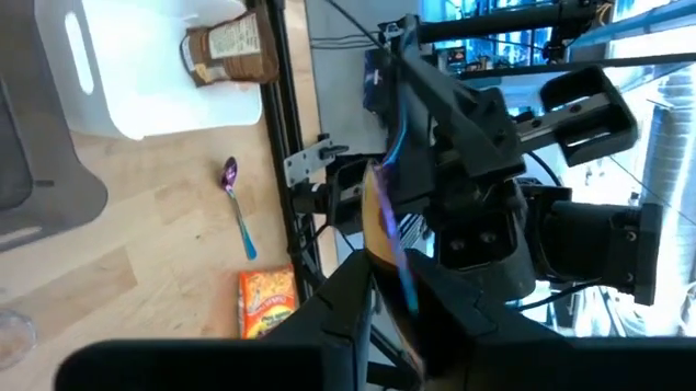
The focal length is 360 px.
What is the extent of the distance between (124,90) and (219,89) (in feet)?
0.346

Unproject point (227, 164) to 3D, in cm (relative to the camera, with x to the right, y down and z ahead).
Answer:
(-16.2, -4.1, 47.8)

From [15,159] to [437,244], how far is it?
0.335m

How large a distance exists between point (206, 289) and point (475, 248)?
390mm

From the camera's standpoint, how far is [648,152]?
11.812 feet

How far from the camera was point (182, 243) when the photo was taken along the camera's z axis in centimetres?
43.9

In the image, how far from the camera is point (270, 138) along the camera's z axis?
0.596 m

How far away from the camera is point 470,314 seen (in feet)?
0.212

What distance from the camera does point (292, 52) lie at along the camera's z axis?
25.38 inches

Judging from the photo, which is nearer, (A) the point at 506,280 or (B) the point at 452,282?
(B) the point at 452,282

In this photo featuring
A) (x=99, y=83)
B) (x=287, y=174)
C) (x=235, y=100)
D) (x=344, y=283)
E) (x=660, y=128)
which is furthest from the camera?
(x=660, y=128)

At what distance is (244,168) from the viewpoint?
1.780 feet

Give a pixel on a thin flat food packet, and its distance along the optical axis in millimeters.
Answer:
(383, 206), 92 millimeters

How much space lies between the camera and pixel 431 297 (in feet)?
0.251

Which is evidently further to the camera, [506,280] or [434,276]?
[506,280]

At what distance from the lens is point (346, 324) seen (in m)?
0.062

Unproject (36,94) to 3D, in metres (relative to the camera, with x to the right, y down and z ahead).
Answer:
(-0.242, -0.078, 0.275)

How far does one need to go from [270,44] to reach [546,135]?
31.1cm
